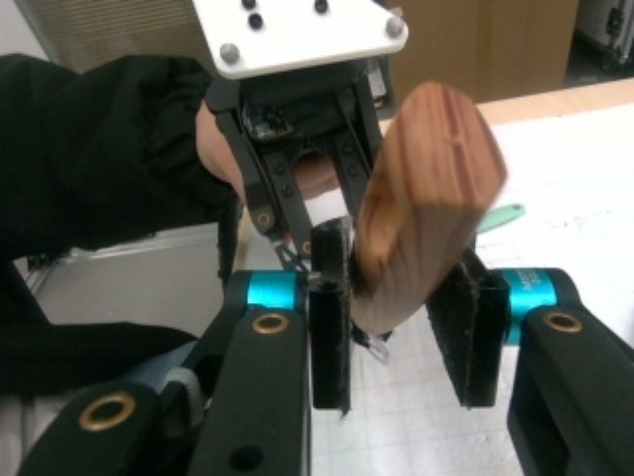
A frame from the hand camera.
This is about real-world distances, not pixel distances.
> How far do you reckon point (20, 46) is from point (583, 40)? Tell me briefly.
About 2.72 meters apart.
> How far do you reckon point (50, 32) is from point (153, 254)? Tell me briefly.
About 1.71 meters apart.
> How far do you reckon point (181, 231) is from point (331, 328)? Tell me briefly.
About 1.59 meters apart.
